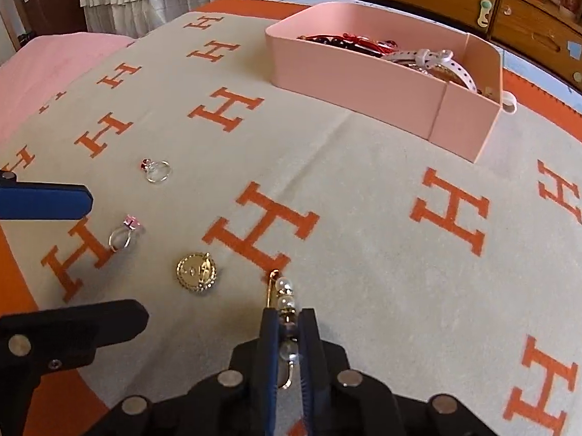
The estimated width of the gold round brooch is 0.021 m.
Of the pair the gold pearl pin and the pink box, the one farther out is the pink box.
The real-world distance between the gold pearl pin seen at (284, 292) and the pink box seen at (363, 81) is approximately 0.146 m.
